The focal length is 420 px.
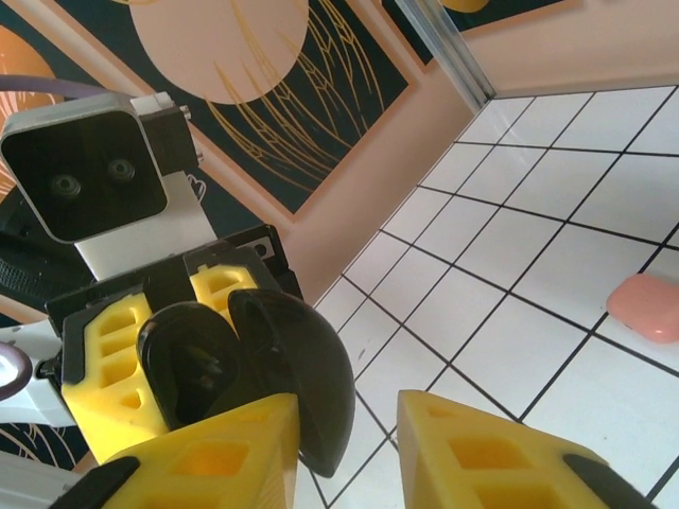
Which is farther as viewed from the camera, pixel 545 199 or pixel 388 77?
pixel 388 77

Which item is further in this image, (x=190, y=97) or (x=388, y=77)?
(x=388, y=77)

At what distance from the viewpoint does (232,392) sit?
101 millimetres

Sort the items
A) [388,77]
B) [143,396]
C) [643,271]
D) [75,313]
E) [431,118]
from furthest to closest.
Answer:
[431,118], [388,77], [643,271], [75,313], [143,396]

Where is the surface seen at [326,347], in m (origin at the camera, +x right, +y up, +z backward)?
(-0.003, -0.021, -0.102)

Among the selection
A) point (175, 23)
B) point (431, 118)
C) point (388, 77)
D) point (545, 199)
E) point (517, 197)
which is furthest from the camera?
point (431, 118)

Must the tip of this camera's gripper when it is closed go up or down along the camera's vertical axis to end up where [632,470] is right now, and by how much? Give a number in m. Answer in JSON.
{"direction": "down", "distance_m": 0.110}

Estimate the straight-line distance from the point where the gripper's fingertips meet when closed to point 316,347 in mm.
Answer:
17

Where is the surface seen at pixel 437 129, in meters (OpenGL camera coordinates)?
(0.184, 0.241, -0.781)

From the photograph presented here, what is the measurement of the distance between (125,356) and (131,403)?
0.017 m

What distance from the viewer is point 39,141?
0.423 feet

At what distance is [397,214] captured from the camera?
0.711 metres

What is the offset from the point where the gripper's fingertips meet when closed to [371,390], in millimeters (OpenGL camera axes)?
(37, -124, -408)

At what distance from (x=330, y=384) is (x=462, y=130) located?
2.359 feet

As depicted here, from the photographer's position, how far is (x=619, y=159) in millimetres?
454

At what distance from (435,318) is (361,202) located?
0.325 meters

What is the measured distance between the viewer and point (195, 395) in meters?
0.100

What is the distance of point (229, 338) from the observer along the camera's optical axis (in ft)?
0.338

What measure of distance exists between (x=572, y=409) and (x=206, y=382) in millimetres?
333

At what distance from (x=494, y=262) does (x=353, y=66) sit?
0.414m

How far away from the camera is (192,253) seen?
16.8 centimetres

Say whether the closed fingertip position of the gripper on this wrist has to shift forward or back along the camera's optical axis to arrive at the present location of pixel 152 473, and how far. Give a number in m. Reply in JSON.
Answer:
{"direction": "back", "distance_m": 0.033}

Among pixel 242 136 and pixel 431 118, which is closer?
pixel 242 136

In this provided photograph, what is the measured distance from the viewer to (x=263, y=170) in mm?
690

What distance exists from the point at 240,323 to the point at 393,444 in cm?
37.9

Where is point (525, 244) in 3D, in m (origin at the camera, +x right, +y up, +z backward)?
(0.212, 0.016, -0.474)

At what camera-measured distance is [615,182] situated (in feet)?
1.437
